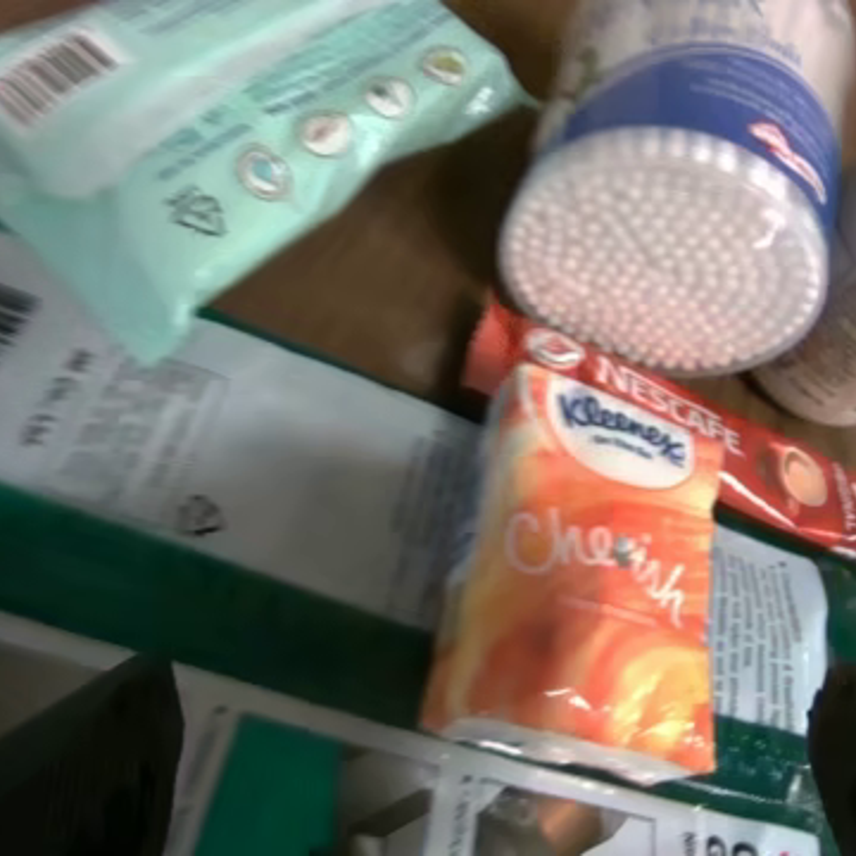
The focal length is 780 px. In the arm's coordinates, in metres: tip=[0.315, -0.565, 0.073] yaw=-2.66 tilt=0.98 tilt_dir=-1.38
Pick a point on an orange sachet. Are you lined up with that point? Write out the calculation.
Orange sachet: at (571, 676)
Where the gripper would land, going straight down: (374, 738)
Error right in the image ≈ 0.027 m
Error up in the image ≈ 0.008 m
Image right, in the arm's axes = (cos(yaw), sin(yaw)) = (cos(-2.66), sin(-2.66)) = (-0.886, -0.463)
Image up, in the arm's axes = (-sin(yaw), cos(yaw)) = (0.463, -0.886)
Move = error right · image right + error up · image up = 0.027 · (-0.886, -0.463) + 0.008 · (0.463, -0.886) = (-0.020, -0.020) m
Target = tip + move = (0.315, -0.565) + (-0.020, -0.020) = (0.295, -0.585) m
Distance to move = √((-0.020)² + (-0.020)²) = 0.028 m
Lined up (within 0.02 m)? 0.028 ≥ 0.02, so no
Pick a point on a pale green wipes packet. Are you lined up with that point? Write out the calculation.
Pale green wipes packet: at (162, 129)
Where the gripper would land, going straight down: (374, 738)
Error right in the image ≈ -0.060 m
Error up in the image ≈ 0.114 m
Image right, in the arm's axes = (cos(yaw), sin(yaw)) = (cos(-2.66), sin(-2.66)) = (-0.886, -0.463)
Image up, in the arm's axes = (-sin(yaw), cos(yaw)) = (0.463, -0.886)
Move = error right · image right + error up · image up = -0.060 · (-0.886, -0.463) + 0.114 · (0.463, -0.886) = (0.106, -0.073) m
Target = tip + move = (0.315, -0.565) + (0.106, -0.073) = (0.421, -0.638) m
Distance to move = √(0.106² + (-0.073)²) = 0.129 m
Lined up (within 0.02 m)? 0.129 ≥ 0.02, so no
